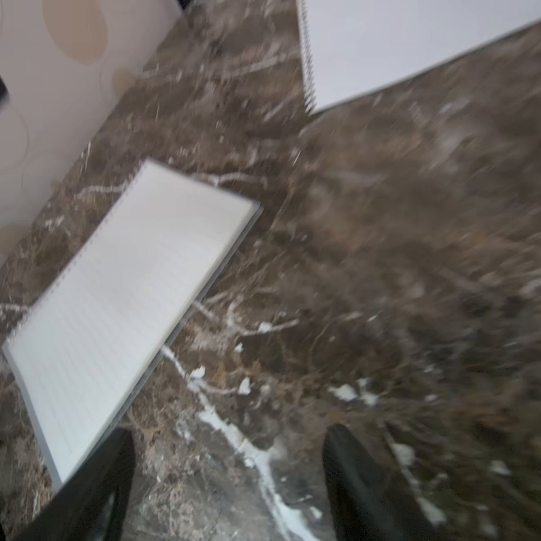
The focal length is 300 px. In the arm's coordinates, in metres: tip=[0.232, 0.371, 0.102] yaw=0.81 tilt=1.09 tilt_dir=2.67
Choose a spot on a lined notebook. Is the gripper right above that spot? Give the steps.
Lined notebook: pixel (81, 350)
Spot straight below the gripper: (313, 454)
Gap right in the picture ≈ -0.211 m
Gap up in the picture ≈ 0.082 m
Picture right, in the arm's axes = (cos(yaw), sin(yaw)) = (cos(0.81), sin(0.81)) = (0.689, 0.724)
Picture up, in the arm's axes = (-sin(yaw), cos(yaw)) = (-0.724, 0.689)
Move = gap right × picture right + gap up × picture up = -0.211 × (0.689, 0.724) + 0.082 × (-0.724, 0.689) = (-0.205, -0.096) m
Goal = tip + move = (0.232, 0.371) + (-0.205, -0.096) = (0.027, 0.275) m
Length of the move = √((-0.205)² + (-0.096)²) = 0.226 m
Lined up (within 0.02 m)? 0.226 ≥ 0.02, so no
